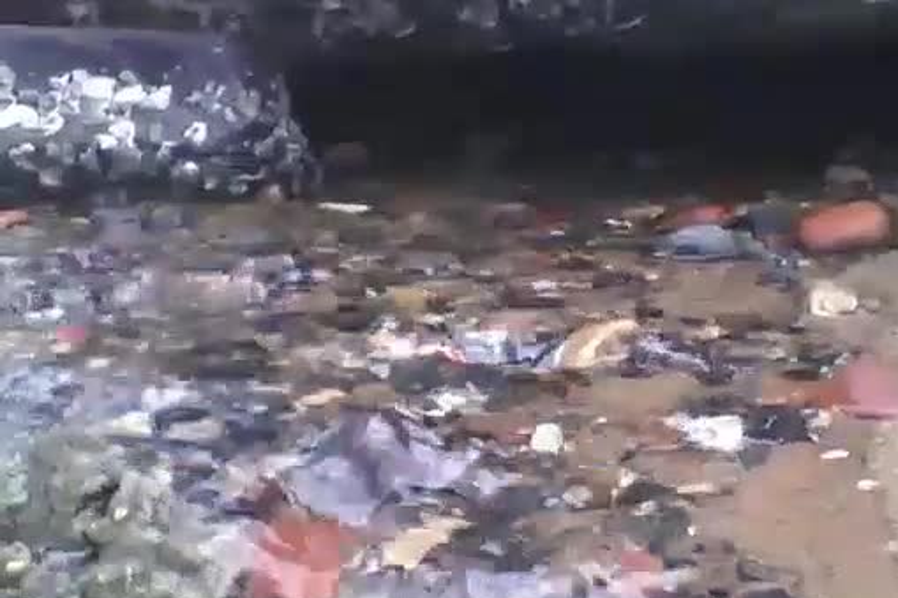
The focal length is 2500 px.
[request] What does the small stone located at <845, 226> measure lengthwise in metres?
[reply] 0.08 metres.
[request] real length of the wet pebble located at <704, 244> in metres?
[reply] 0.08 metres.
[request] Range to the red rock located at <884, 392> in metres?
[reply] 1.93 metres.
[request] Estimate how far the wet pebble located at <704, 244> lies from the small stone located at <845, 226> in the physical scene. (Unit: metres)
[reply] 0.13 metres.
